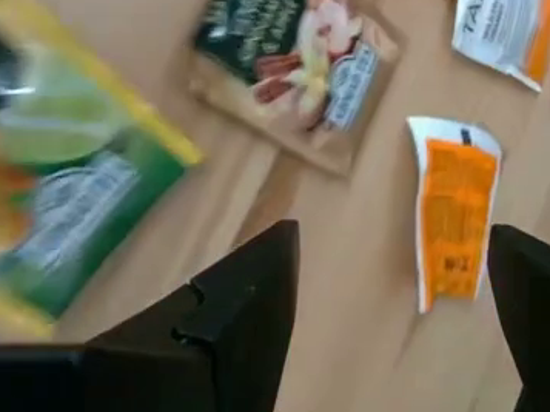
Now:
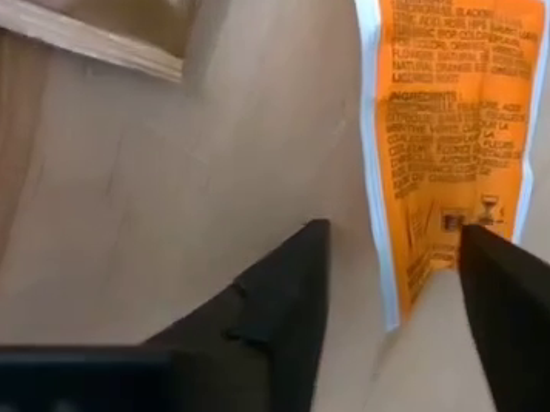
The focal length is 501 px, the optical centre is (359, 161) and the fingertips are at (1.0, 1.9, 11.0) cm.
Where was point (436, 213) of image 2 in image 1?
[442, 258]
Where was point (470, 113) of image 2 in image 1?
[461, 209]
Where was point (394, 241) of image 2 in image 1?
[426, 266]
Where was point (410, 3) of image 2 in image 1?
[439, 155]
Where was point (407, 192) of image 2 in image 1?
[432, 243]
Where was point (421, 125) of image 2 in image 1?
[440, 211]
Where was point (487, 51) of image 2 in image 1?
[469, 179]
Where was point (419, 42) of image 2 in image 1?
[442, 173]
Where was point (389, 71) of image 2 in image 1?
[430, 185]
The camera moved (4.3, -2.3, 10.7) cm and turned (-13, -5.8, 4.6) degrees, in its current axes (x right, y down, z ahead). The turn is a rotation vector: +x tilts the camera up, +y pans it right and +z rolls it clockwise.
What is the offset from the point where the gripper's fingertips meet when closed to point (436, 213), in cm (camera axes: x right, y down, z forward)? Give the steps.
Same point in image 1: (442, 258)
Lens distortion: small
Without the rotation = (442, 258) rotated by (13, 5.8, -4.6) degrees = (497, 135)
Disparity in y = 135 - 213 = -78 px
Pixels from centre = 135 - 161 = -26 px
Depth = (focal length · move down - pixels from centre · move ahead) / disparity = (501 · (-2.3) - (-26) · 10.7) / (-78) = (-1152.3 - (-278.2)) / (-78) = -874.1 / (-78) = 11.2 cm
Right of the camera = (x - centre x) · depth / focal length = (436 - 359) · 11.2 / 501 = 1.7 cm
Down from the camera = (y - centre y) · depth / focal length = (213 - 161) · 11.2 / 501 = 1.2 cm
From the fingertips = (right, down, depth) - fingertips = (1.7, 1.2, 11.2) - (1.0, 1.9, 11.0) = (0.7, -0.7, 0.2) cm
Between the fingers? yes
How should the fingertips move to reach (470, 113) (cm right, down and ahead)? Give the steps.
Same point in image 1: (461, 209)
Lens distortion: small
Without the rotation = (461, 209) rotated by (13, 5.8, -4.6) degrees = (515, 84)
Disparity in x = 515 - 470 = 45 px
Pixels from centre = 515 - 359 = 156 px
Depth = (focal length · move right - pixels from centre · move ahead) / disparity = (501 · 4.3 - 156 · 10.7) / 45 = (2154.3 - 1669.2) / 45 = 485.1 / 45 = 10.8 cm
Right of the camera = (x - centre x) · depth / focal length = (470 - 359) · 10.8 / 501 = 2.4 cm
Down from the camera = (y - centre y) · depth / focal length = (113 - 161) · 10.8 / 501 = -1.0 cm
From the fingertips = (right, down, depth) - fingertips = (2.4, -1.0, 10.8) - (1.0, 1.9, 11.0) = (1.4, -2.9, -0.2) cm
Between the fingers? no
